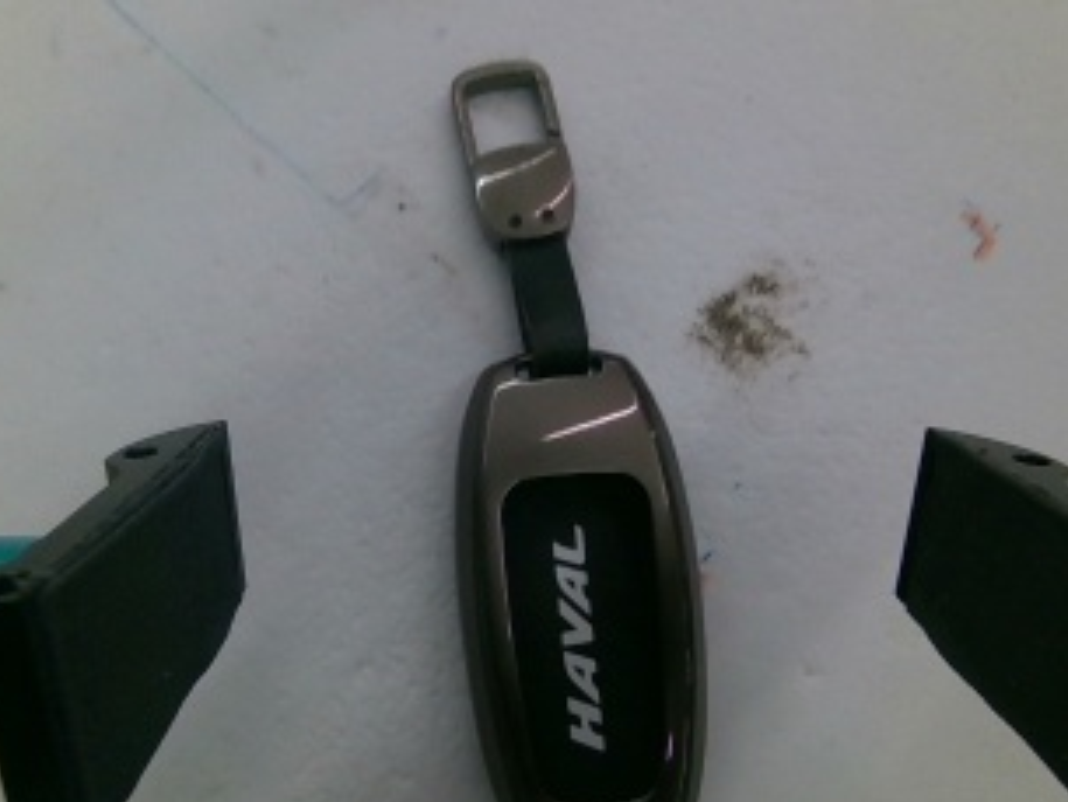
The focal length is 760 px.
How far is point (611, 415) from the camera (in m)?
0.134
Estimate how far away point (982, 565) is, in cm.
8.5
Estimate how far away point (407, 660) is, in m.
0.142
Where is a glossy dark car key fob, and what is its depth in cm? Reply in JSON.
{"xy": [579, 590], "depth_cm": 13.3}
